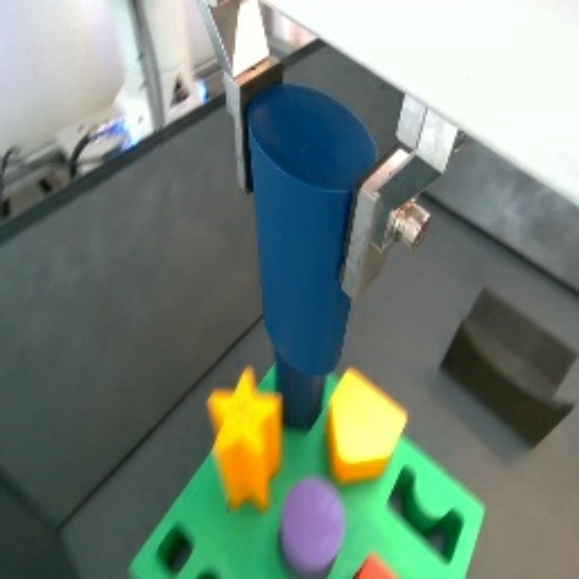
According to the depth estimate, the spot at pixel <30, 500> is 0.349 m from the camera.
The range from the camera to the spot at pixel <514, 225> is 0.556 m.
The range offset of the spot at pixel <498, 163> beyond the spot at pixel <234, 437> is 0.314 m.
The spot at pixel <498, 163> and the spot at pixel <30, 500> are 0.715 m apart.
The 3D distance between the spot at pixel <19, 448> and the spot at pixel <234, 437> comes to 0.241 m.
